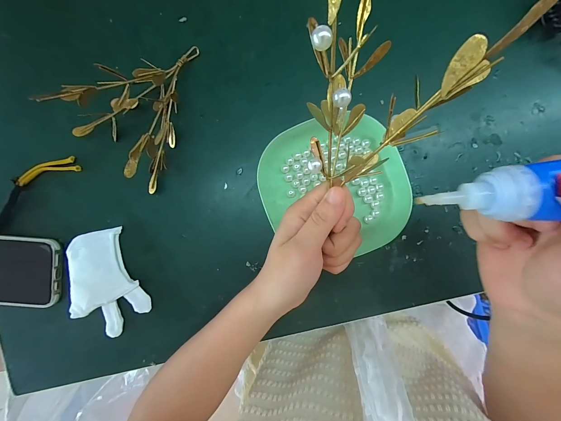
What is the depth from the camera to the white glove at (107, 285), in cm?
29.3
